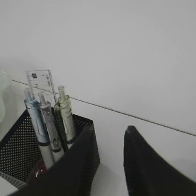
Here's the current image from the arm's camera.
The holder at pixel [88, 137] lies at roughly 10.0 cm from the camera.
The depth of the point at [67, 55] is 42.1 cm.
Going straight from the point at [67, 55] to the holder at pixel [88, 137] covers 34.4 cm.
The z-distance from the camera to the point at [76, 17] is 50.8 cm.
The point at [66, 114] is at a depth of 19.0 cm.
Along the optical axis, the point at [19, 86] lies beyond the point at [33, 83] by 17.2 cm.
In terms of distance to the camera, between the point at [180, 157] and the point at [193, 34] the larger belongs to the point at [193, 34].
